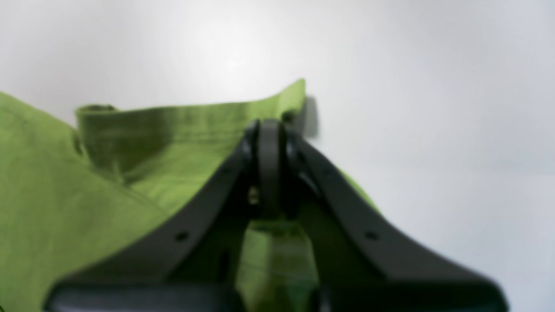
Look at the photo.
Which lies at the greater depth: the point at (233, 177) or the point at (7, 276)? Tell me briefly.
=> I think the point at (7, 276).
what's the real distance the point at (7, 276) to the point at (155, 102)
Tell me briefly.
=> About 141 mm, straight-line.
Give me the depth of the point at (491, 32). Tell me briefly.
=> Around 113 mm.
How much farther than the point at (548, 102) is the point at (73, 160) from the camera? Tell me briefly.
=> By about 28 mm.
Taking 190 mm as the threshold, is the point at (155, 102) beyond it from the camera? (yes/no)
=> no
What distance separates the point at (209, 92) from the camera? Tell me briefly.
=> That's 135 mm.
